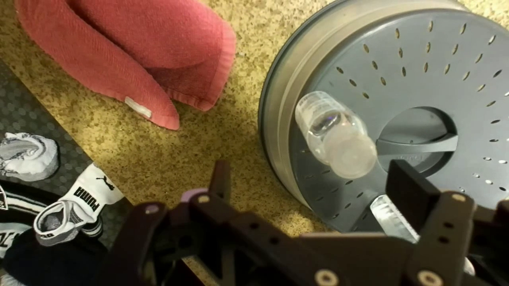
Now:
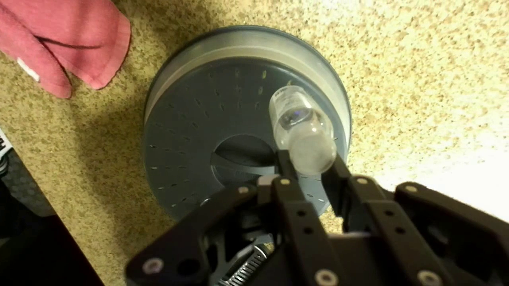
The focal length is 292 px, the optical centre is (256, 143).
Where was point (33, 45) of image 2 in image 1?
[143, 77]
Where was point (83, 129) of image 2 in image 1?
[196, 159]
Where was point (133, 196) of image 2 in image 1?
hidden
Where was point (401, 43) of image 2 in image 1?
out of view
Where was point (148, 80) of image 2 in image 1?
[258, 86]
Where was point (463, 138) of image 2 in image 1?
out of view
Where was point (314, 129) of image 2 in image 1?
moved
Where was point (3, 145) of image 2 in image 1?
[96, 204]
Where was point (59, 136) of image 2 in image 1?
[172, 174]
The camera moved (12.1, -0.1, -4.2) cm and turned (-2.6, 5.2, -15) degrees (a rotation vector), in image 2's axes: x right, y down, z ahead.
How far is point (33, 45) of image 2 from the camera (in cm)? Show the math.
In image 1: (143, 77)
Lens distortion: small
With the camera's turn undone = (143, 77) rotated by (2.6, -5.2, 15) degrees = (134, 28)
Parallax in x = 134 - 33 = 101 px
Pixels from centre = 134 - 256 = -122 px
Depth = (focal length × move right - pixels from centre × move ahead) / parallax = (292 × 12.1 - (-122) × (-4.2)) / 101 = (3533.2 - 512.4) / 101 = 3020.8 / 101 = 29.9 cm
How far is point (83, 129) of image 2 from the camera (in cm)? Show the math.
In image 1: (196, 159)
Lens distortion: small
With the camera's turn undone = (196, 159) rotated by (2.6, -5.2, 15) degrees = (168, 126)
Parallax in x = 168 - 83 = 85 px
Pixels from centre = 168 - 256 = -88 px
Depth = (focal length × move right - pixels from centre × move ahead) / parallax = (292 × 12.1 - (-88) × (-4.2)) / 85 = (3533.2 - 369.6) / 85 = 3163.6 / 85 = 37.2 cm
